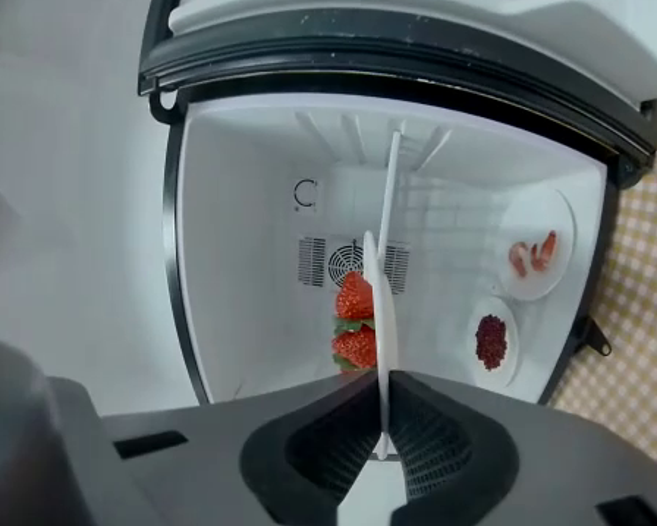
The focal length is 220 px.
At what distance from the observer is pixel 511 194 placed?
0.822ft

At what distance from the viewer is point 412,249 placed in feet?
1.199

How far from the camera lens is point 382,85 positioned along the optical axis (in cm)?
13.4

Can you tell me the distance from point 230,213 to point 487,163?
1.021 ft

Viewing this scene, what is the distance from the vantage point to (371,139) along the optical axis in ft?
0.714

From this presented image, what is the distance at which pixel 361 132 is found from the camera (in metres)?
0.200

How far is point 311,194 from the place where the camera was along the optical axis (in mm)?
383

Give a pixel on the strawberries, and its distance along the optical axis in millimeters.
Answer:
(352, 321), 147 millimeters

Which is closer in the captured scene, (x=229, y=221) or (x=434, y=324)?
(x=229, y=221)

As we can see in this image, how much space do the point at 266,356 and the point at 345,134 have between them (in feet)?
1.179

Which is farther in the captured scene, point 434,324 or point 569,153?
point 434,324

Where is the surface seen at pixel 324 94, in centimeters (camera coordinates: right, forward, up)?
(-0.9, 15.6, 13.3)

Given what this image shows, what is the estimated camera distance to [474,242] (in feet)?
1.088

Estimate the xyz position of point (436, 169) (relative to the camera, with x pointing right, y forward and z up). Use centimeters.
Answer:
(14.8, 27.7, 13.7)

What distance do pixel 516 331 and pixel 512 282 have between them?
72 millimetres

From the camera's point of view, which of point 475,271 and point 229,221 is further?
point 475,271

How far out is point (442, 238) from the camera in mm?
347

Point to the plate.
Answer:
[380,309]

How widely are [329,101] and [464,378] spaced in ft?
1.475
